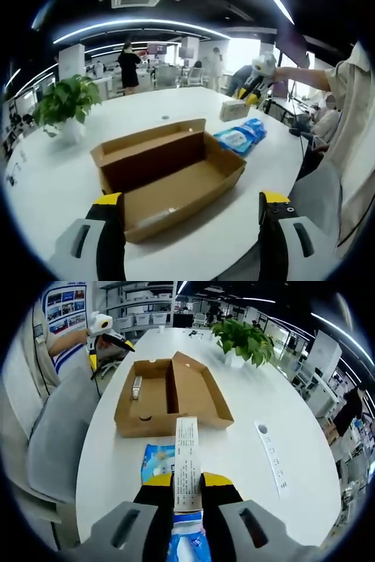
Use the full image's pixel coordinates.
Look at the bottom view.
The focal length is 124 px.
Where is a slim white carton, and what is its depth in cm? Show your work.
Pixel: (187, 457)
Opposite edges: (174, 464), (200, 464)
Size in pixels = 200 - 174 = 26 px
Actual size: about 2.7 cm
Distance from the camera = focal length * actual size / size in pixels = 124 * 2.7 / 26 = 12.9 cm
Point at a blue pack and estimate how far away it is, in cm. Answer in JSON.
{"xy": [157, 460], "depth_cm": 24.9}
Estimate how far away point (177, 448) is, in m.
0.137
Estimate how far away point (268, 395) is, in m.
0.518
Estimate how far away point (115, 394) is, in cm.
41.9
